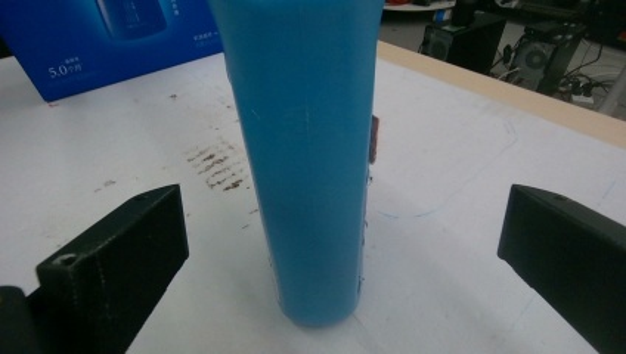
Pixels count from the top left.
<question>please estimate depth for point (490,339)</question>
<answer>about 15.6 centimeters</answer>
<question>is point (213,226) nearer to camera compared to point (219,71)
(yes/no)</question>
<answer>yes</answer>
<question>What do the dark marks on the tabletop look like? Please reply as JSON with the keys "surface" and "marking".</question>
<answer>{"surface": "white tabletop", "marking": "dark brownish smudges in short, roughly parallel streaks"}</answer>
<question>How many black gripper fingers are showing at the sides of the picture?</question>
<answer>There are two black gripper fingers showing, one on each side.</answer>
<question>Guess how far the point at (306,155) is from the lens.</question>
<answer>about 9.3 centimeters</answer>
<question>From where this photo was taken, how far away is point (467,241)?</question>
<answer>about 20.0 centimeters</answer>
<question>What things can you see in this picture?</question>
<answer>I can see an upright blue object on a white tabletop, two black gripper fingers, a printed blue box, and some dark computer equipment with cables in the background.</answer>
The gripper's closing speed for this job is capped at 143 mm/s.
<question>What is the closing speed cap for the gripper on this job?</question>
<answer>The gripper's closing speed is capped at 143 mm/s.</answer>
